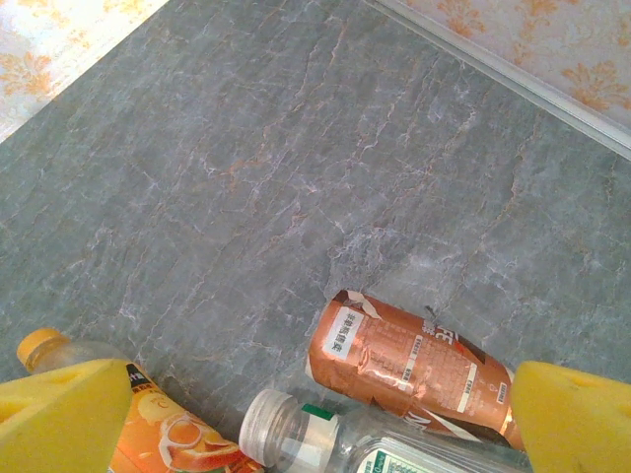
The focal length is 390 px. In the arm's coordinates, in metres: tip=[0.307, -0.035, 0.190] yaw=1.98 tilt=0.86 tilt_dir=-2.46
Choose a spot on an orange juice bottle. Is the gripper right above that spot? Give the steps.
Orange juice bottle: pixel (163, 439)
Spot straight below the gripper: (388, 380)
Gap right in the image ≈ -0.133 m
Gap up in the image ≈ -0.032 m
Image right, in the arm's axes = (cos(yaw), sin(yaw)) = (cos(1.98), sin(1.98)) = (-0.398, 0.917)
Image up, in the arm's axes = (-sin(yaw), cos(yaw)) = (-0.917, -0.398)
Move = gap right × image right + gap up × image up = -0.133 × (-0.398, 0.917) + (-0.032) × (-0.917, -0.398) = (0.082, -0.109) m
New position = tip + move = (0.307, -0.035) + (0.082, -0.109) = (0.389, -0.144) m
Distance to move = √(0.082² + (-0.109)²) = 0.136 m
Lined up (within 0.02 m)? 0.136 ≥ 0.02, so no
